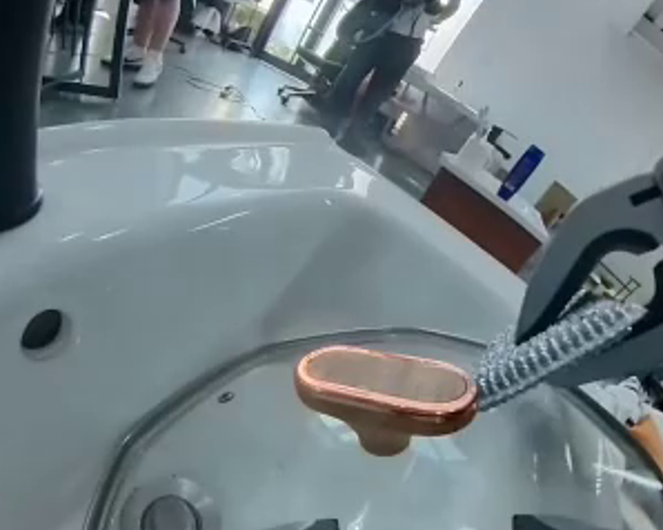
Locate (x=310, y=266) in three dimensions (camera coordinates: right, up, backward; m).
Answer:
(-0.020, -0.001, -0.318)

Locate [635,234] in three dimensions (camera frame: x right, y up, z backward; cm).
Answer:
(14.7, 2.4, -12.7)

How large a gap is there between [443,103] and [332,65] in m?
1.082

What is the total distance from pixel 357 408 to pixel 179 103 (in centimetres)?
233.8

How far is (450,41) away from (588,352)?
3843mm

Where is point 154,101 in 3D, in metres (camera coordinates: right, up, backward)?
(-1.018, 0.948, -1.895)

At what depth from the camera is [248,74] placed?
322.8 cm

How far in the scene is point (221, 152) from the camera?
277 mm

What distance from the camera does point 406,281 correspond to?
1.090ft

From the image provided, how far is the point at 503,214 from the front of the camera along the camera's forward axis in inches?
40.21

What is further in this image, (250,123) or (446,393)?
(250,123)

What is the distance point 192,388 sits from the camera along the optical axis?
0.795 feet

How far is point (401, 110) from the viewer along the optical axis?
334.2 cm

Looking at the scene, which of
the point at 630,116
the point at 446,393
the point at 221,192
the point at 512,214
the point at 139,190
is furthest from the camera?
the point at 630,116

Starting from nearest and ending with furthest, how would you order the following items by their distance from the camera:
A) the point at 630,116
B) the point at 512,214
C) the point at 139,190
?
the point at 139,190, the point at 512,214, the point at 630,116

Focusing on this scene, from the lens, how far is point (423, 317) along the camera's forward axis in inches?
13.01

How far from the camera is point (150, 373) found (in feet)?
0.675

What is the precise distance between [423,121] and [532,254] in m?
2.678

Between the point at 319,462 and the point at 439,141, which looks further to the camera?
the point at 439,141

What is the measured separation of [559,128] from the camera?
2.812m

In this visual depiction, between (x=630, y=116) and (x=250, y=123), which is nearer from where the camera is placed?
(x=250, y=123)

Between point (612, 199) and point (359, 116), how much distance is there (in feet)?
10.386

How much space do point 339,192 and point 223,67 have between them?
339.8 centimetres
